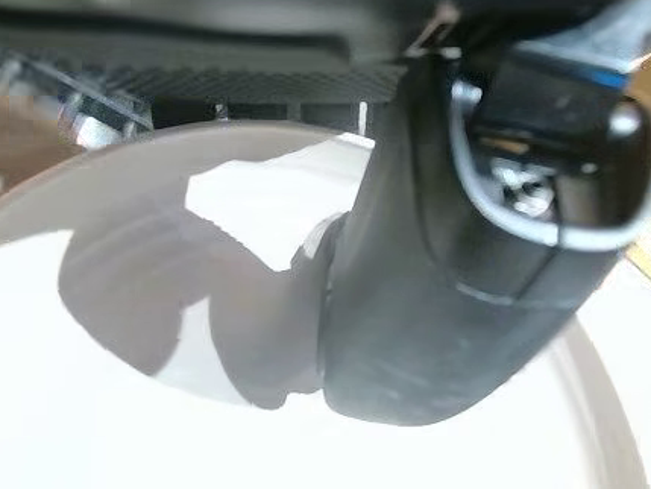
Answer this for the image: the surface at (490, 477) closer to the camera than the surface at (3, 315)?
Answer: No
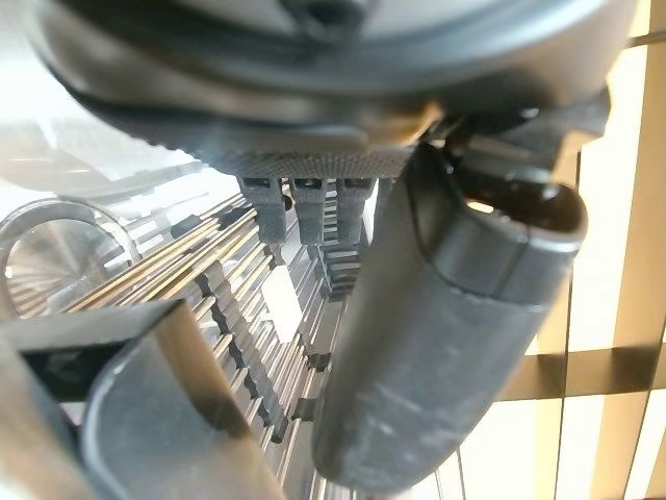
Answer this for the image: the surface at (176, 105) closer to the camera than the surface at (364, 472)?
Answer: Yes
